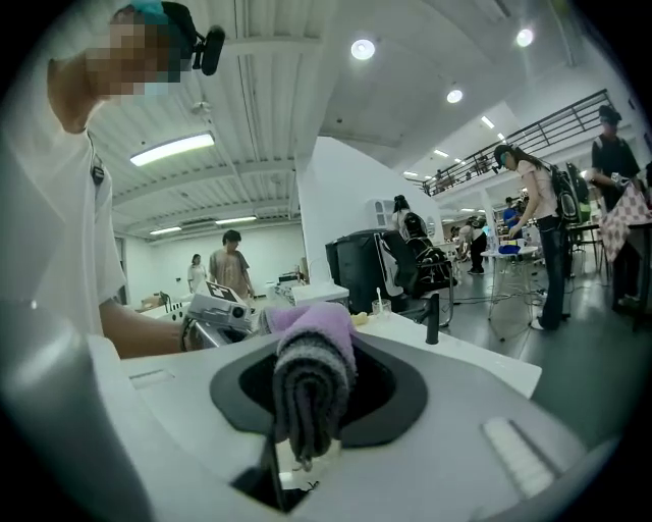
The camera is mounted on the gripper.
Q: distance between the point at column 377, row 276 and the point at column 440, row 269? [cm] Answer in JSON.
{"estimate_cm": 66}
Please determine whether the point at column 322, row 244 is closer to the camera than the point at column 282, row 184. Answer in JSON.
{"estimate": true}
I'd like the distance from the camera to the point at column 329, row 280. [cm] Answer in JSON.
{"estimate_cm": 201}
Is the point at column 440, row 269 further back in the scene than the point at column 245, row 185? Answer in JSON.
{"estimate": false}
